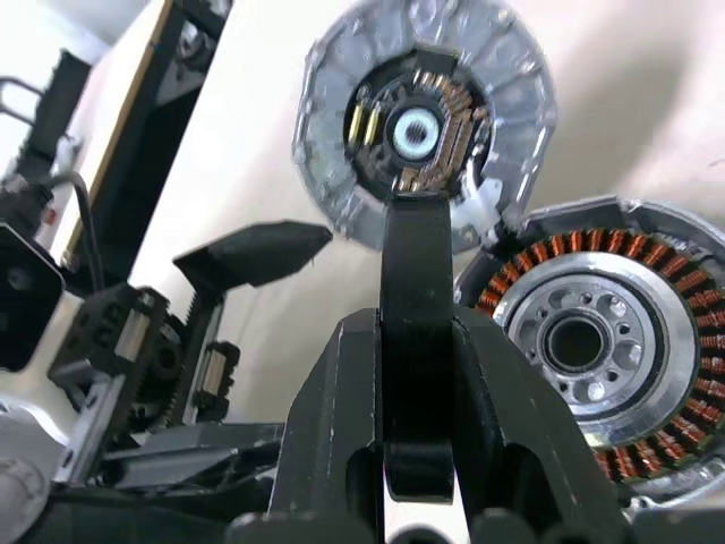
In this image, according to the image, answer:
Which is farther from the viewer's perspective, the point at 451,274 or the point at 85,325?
the point at 85,325

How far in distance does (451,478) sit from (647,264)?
10.3 centimetres

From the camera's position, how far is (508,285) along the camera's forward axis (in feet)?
0.56

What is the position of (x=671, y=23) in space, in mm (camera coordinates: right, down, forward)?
(128, -102, 179)

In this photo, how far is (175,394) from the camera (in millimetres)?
176

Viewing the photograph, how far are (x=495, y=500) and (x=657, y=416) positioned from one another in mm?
93

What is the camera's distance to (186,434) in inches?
5.34

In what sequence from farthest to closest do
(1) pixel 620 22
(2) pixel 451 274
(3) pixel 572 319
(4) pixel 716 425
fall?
1. (1) pixel 620 22
2. (3) pixel 572 319
3. (4) pixel 716 425
4. (2) pixel 451 274

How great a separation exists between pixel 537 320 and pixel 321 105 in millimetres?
116

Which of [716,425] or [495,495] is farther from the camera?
[716,425]

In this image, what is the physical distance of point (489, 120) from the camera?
0.526 feet

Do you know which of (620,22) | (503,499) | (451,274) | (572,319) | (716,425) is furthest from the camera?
(620,22)

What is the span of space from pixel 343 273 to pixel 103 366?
0.524ft

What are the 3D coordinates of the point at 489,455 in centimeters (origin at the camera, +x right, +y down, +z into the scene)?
(1.8, 2.5, 6.0)

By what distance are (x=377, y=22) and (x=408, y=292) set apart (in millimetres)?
116

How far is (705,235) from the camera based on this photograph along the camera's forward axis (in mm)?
129

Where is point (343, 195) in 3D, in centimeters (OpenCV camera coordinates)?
(-0.5, -3.3, 18.8)

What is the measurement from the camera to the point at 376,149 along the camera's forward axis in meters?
0.18

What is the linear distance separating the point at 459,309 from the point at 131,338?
0.411 feet

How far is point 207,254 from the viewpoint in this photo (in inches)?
7.47

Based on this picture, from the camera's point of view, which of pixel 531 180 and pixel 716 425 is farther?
pixel 531 180

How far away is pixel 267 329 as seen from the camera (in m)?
0.33

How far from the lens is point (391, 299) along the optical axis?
0.08m
